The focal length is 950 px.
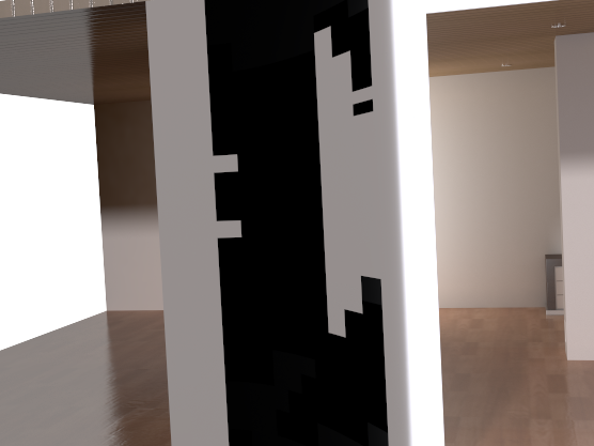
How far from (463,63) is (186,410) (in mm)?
5767

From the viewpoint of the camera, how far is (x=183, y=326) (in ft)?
17.3

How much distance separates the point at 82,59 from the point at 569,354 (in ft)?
15.5

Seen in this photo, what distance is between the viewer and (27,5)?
17.6 feet

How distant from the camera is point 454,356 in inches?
335

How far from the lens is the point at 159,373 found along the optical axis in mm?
8246

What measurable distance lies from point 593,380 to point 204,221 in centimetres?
374

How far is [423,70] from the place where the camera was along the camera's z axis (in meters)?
4.92

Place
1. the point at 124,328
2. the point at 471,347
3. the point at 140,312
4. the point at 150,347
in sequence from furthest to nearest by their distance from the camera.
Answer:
1. the point at 140,312
2. the point at 124,328
3. the point at 150,347
4. the point at 471,347

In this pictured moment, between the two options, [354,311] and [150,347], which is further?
[150,347]

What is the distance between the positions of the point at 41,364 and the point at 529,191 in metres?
5.76

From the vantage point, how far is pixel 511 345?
8.90 meters

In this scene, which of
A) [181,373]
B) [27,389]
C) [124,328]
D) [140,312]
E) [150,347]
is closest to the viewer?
[181,373]

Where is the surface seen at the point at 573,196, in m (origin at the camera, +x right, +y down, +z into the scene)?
(2.28, -0.22, 8.10)

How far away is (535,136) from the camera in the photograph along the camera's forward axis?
10972 mm

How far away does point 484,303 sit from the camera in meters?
11.2

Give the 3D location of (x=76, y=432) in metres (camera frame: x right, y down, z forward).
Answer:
(-1.52, 1.44, 6.42)

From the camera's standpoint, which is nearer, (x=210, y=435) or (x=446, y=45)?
(x=210, y=435)

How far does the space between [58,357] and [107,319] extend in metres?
2.40

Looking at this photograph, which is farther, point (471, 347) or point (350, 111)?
point (471, 347)

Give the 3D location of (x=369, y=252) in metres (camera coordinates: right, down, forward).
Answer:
(0.37, 0.16, 5.01)

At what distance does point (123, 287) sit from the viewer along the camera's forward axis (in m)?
12.2

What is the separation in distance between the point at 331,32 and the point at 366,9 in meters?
0.21
